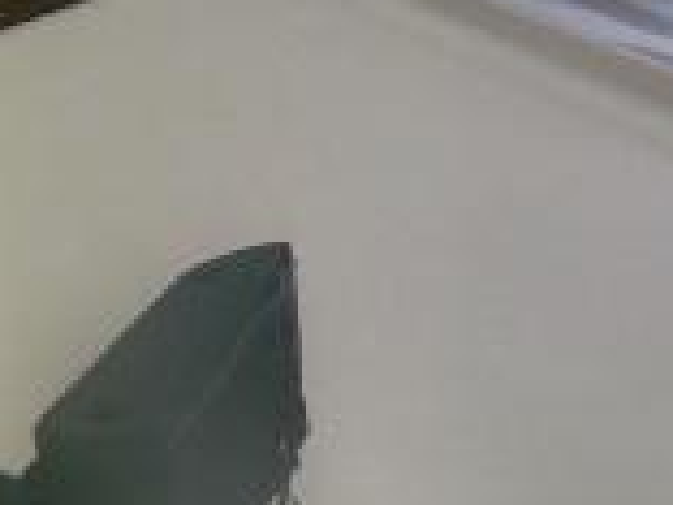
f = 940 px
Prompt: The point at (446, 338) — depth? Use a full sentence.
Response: The camera sees the point at (446, 338) at a depth of 19.7 cm.

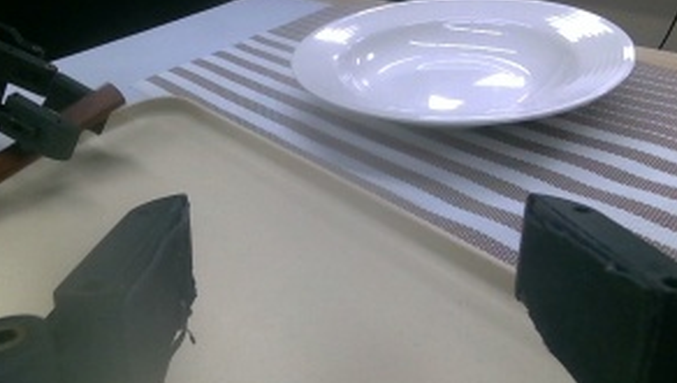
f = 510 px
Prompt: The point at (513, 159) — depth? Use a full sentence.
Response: The camera sees the point at (513, 159) at a depth of 28.4 cm.

